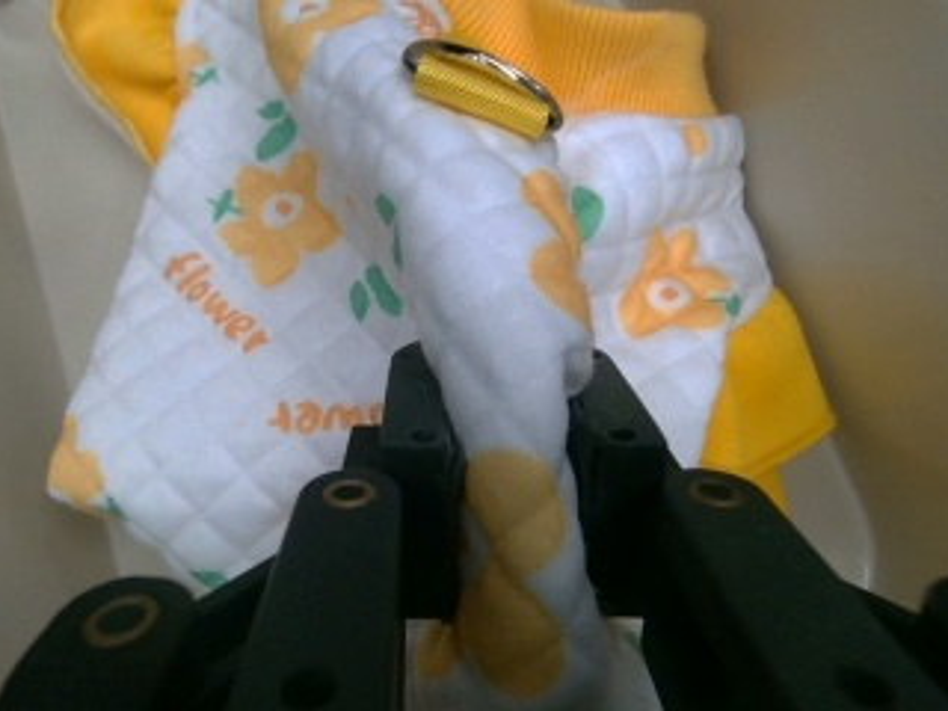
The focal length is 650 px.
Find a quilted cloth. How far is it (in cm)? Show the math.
Position in the image: (238, 359)
Edge pixels: (135, 243), (711, 406)
Apparent size = sqrt((711 - 135)^2 + (406 - 243)^2) = 599 px
True size: about 12.5 cm
Depth = focal length * true size / apparent size = 650 * 12.5 / 599 = 13.6 cm
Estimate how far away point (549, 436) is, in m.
0.078
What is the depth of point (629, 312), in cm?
12.9
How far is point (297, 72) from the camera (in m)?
0.095
